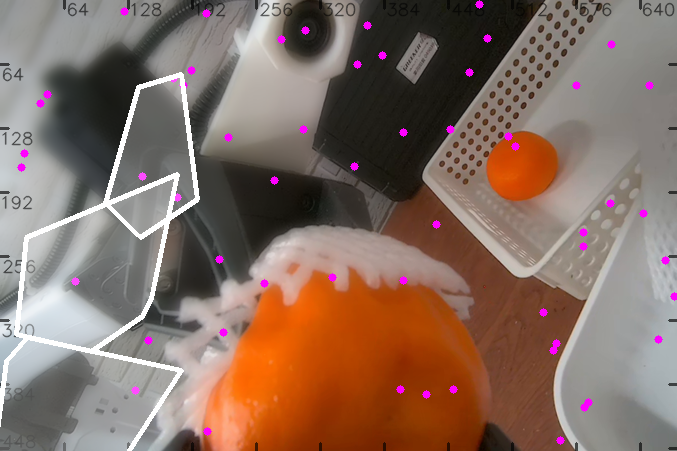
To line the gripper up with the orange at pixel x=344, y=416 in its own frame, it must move 0.022 m up.
